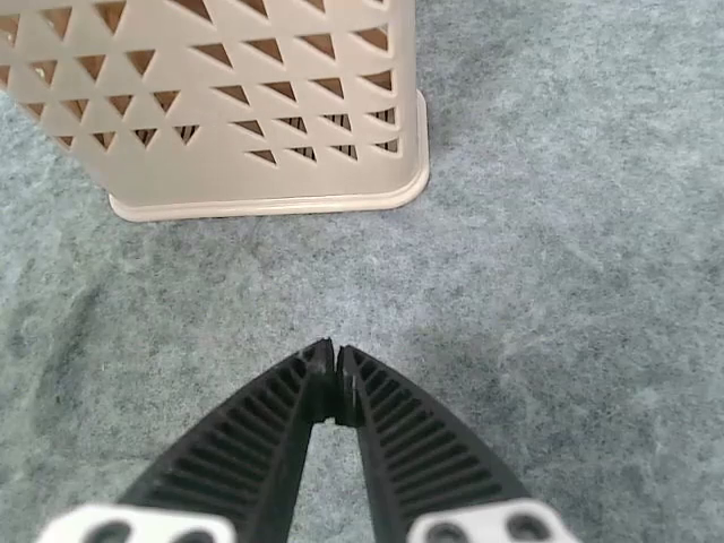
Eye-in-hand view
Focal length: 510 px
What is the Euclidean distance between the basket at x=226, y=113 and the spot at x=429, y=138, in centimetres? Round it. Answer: Looks like 9cm.
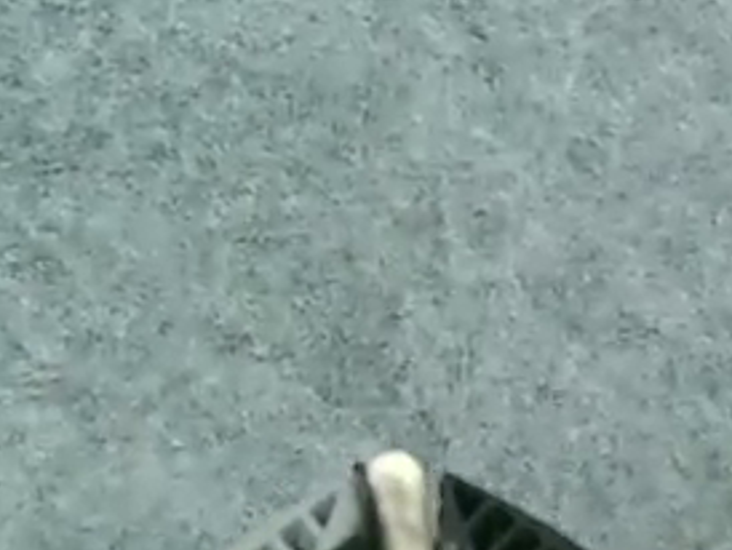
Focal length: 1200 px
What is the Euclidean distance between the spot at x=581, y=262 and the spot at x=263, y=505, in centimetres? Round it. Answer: Looks like 8cm.
